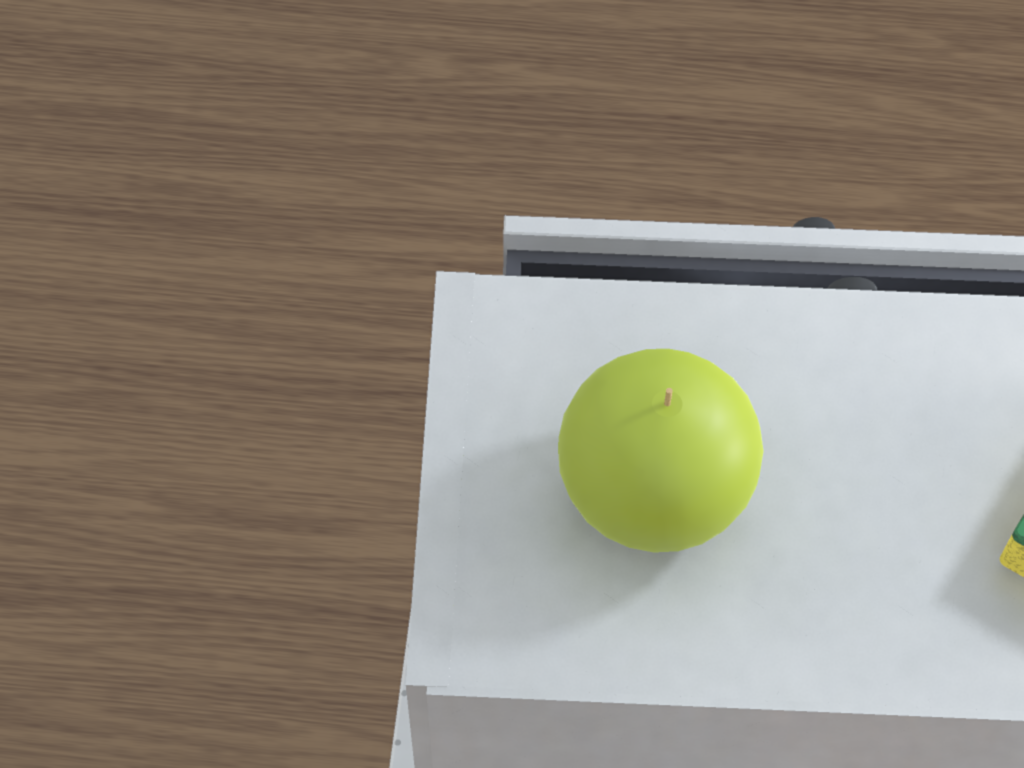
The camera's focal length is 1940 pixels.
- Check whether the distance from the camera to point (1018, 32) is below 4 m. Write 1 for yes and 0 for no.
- 1
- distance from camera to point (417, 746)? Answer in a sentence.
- The picture puts point (417, 746) at a depth of 0.84 m.
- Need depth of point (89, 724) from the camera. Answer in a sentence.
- The z-distance from the camera to point (89, 724) is 2.12 m.
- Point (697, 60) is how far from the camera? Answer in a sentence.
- Point (697, 60) is at a depth of 2.59 m.
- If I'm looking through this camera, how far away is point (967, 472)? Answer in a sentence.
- From where the picture was taken, point (967, 472) is about 0.83 m away.
